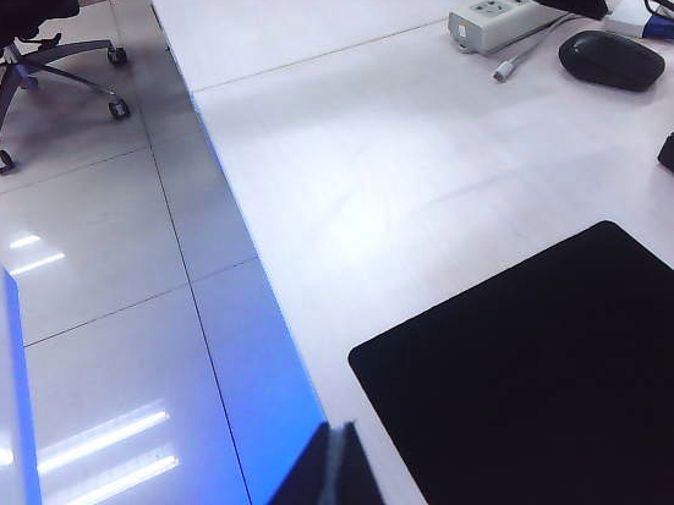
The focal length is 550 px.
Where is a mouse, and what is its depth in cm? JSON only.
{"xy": [612, 60], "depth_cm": 52.3}
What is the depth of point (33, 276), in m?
1.442
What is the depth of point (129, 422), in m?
1.152
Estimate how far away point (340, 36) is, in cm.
64.3
